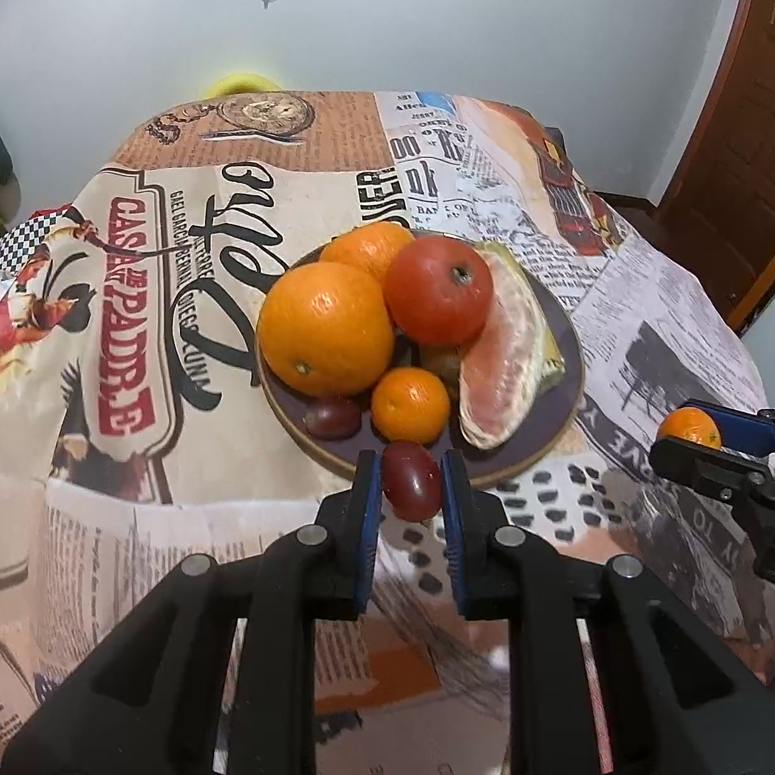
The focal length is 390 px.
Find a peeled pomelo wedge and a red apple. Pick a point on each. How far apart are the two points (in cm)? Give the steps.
Peeled pomelo wedge: pixel (505, 369), depth ≈ 17.3 cm
Red apple: pixel (437, 289), depth ≈ 15.3 cm
Offset in the image plane ≈ 4.5 cm
Depth offset = 17.3 - 15.3 = 2.0 cm
Total distance = √(offset in the image plane² + depth offset²) = √(4.5² + 2.0²) = 4.9 cm
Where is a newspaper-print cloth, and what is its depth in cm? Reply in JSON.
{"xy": [162, 311], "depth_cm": 22.1}
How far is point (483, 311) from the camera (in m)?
0.164
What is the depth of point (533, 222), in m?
0.353
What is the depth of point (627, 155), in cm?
156.1
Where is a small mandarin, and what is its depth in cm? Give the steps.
Location: (409, 404)
Opposite edges: (370, 399), (450, 411)
Apparent size = √((450 - 370)² + (411 - 399)²) = 81 px
Physical size ≈ 3.7 cm
Distance from the camera = focal length · physical size / apparent size = 390 · 3.7 / 81 = 17.8 cm
